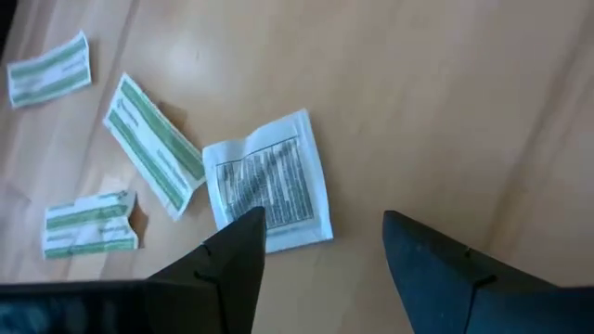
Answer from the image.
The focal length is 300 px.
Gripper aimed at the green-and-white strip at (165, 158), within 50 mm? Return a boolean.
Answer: False
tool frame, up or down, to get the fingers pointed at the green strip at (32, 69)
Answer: You'd move up.
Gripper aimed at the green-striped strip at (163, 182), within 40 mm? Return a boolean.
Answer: False
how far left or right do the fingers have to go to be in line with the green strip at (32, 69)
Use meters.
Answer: That's 0.206 m left.
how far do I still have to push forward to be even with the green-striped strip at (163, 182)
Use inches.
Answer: Estimated 1.8 in.
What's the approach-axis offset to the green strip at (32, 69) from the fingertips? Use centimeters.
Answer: Something like 13.2 cm.
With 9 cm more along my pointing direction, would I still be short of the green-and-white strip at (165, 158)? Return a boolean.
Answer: False
